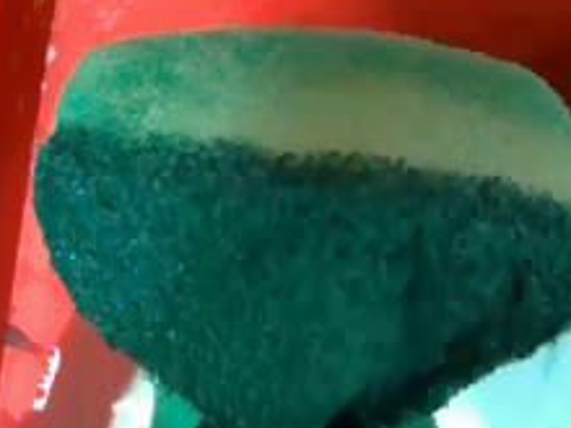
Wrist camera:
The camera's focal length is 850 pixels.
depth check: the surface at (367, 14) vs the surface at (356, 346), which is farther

The surface at (367, 14), by depth.

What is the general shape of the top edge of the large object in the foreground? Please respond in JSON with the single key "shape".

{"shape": "gently curved with rounded corners"}

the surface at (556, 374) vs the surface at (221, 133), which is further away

I'd go with the surface at (556, 374).

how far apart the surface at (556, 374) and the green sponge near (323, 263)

~14.4 centimetres

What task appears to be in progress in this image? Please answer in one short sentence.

The camera appears to be very close to a sponge, possibly while it is being handled, although the exact task is unclear.

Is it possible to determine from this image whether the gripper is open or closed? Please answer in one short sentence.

No, the gripper's fingers cannot be clearly seen, so its state cannot be determined.

